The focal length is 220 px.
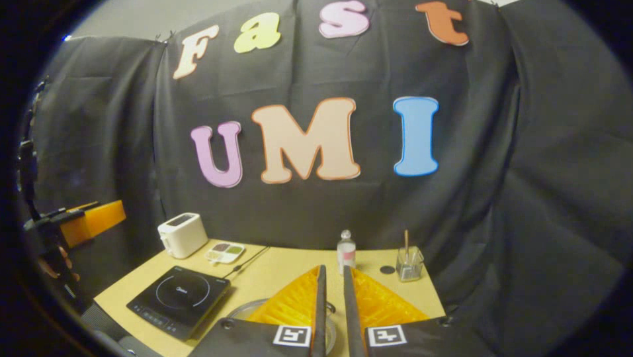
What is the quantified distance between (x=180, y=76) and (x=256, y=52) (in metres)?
0.465

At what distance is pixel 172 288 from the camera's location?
50.5 centimetres

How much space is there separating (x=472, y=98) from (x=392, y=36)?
1.376 feet

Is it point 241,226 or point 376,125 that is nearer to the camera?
point 376,125

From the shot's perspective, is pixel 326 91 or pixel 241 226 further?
pixel 241 226

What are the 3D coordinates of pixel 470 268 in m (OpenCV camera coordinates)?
(0.726, 0.496, 0.737)

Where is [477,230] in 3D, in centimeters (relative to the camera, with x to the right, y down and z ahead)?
(72.2, 27.2, 73.3)

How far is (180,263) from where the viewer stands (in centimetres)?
75.5

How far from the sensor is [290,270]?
734 mm

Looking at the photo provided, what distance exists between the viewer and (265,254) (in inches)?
33.88

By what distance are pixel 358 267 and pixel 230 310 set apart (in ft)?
1.586

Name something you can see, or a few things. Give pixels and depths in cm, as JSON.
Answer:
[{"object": "small bottle", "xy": [346, 251], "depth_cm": 64.5}, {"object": "stick", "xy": [406, 240], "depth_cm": 67.2}]

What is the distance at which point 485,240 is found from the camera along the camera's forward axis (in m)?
0.715

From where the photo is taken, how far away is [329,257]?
80.2cm

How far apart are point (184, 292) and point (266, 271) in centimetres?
33.5

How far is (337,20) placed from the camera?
0.630 metres

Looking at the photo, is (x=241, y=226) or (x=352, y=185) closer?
(x=352, y=185)

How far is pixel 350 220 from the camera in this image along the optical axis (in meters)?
0.814
